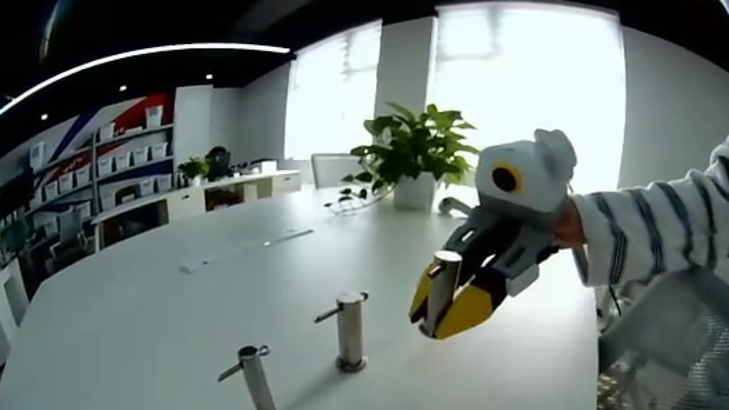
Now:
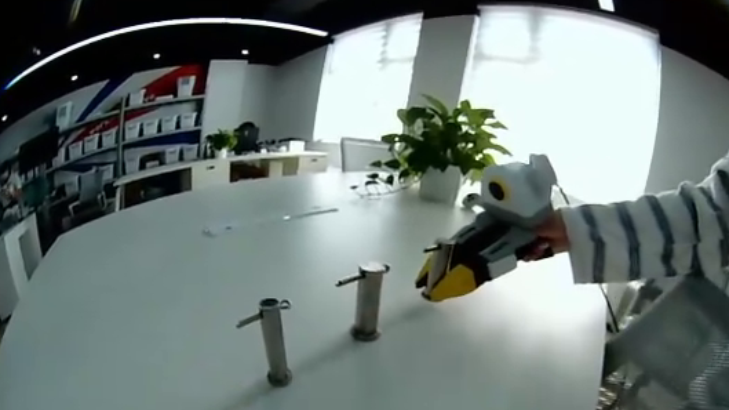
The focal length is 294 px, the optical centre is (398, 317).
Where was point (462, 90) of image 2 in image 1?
[427, 94]
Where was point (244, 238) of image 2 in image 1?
[221, 271]
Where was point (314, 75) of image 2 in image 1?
[280, 93]
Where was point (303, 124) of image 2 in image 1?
[273, 144]
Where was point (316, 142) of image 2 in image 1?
[287, 161]
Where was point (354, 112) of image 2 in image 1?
[323, 127]
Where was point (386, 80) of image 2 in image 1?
[351, 91]
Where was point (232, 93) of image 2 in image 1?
[200, 119]
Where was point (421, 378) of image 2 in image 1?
[412, 405]
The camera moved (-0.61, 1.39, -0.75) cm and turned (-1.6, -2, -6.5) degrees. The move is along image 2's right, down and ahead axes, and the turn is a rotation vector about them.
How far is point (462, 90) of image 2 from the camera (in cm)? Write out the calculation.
Same point in image 1: (427, 94)
Lens distortion: too large to triangulate
Estimated depth ≈ 206.5 cm
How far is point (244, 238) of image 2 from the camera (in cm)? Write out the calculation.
Same point in image 1: (221, 271)
Lens distortion: too large to triangulate
Estimated depth ≈ 41.4 cm
